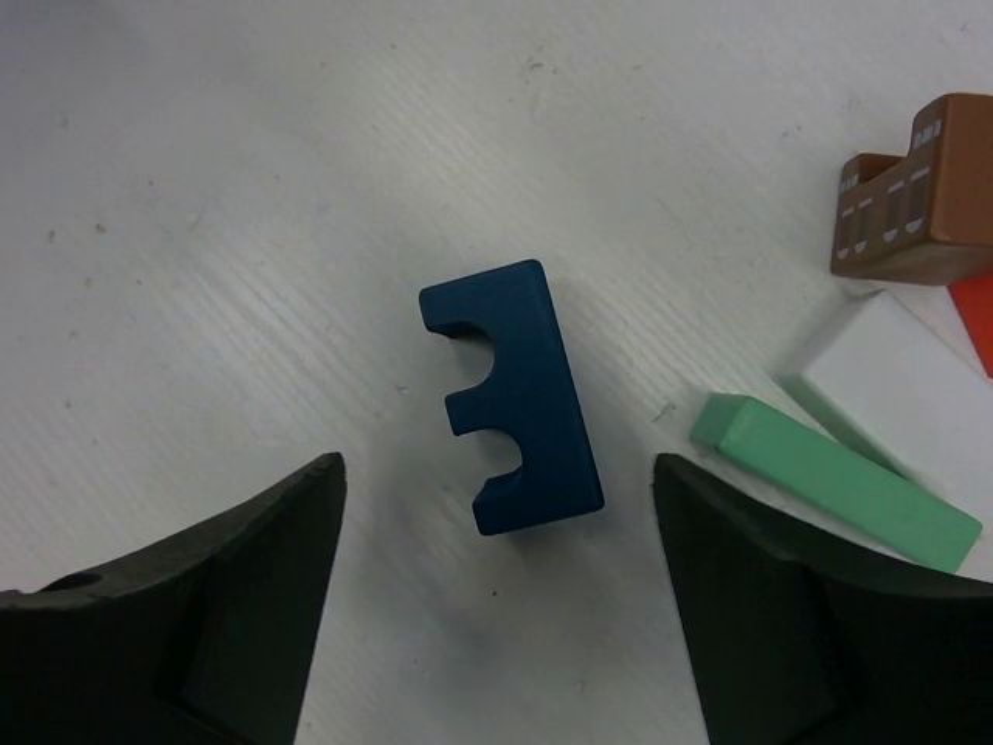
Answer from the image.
Query: If this photo were mirrored by mistake, on which side of the green bar would the brown block at (916, 213) appear, right or left?
Result: left
Query: If this photo were printed as a transparency, would the white block at (874, 376) appear on the left or right when viewed face-up?
Result: right
Query: Starting from the middle of the photo, should the arm slide right or left to avoid the green bar?
Result: left
Query: To keep a tool well away from the brown block at (916, 213), on which side of the blue notched block at (525, 399) should it wait, right or left in the image?
Result: left
